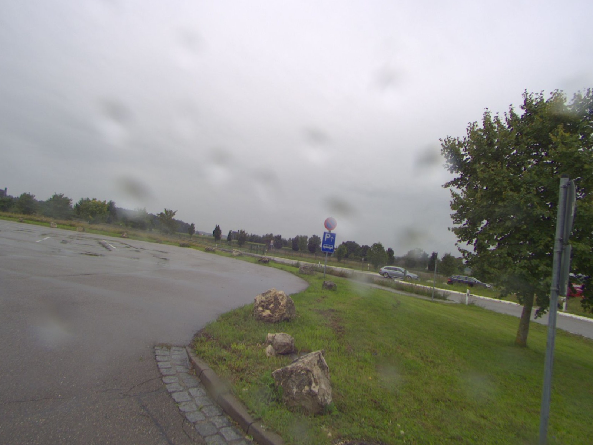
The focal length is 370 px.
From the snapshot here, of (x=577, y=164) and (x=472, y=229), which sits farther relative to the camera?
(x=472, y=229)

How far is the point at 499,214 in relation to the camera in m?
7.64

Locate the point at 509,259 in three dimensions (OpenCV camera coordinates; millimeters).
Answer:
(4182, 696, 7396)

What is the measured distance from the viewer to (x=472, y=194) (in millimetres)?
8455

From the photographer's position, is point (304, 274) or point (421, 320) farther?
point (304, 274)

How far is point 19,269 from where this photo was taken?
806cm

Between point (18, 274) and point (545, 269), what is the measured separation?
10.5m

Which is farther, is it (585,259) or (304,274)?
(304,274)

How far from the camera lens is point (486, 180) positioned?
8152mm

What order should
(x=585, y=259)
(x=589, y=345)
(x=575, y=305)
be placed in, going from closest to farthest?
(x=585, y=259) → (x=589, y=345) → (x=575, y=305)

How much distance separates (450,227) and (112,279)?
28.9 feet

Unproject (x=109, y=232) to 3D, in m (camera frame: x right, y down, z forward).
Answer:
(-23.87, 1.23, 45.41)

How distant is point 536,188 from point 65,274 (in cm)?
1054

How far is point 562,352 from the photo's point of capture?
971cm

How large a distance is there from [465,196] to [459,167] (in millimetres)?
1724

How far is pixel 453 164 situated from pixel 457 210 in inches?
51.0

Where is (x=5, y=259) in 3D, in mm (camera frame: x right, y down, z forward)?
(-7606, 935, 9177)

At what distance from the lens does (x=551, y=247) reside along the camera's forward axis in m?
8.65

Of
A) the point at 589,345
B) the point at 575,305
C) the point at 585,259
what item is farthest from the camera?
the point at 575,305

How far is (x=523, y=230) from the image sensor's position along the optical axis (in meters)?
7.57

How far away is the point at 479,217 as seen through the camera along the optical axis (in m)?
8.87

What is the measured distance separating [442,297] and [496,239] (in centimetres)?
2138

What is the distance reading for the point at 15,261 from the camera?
9.24m
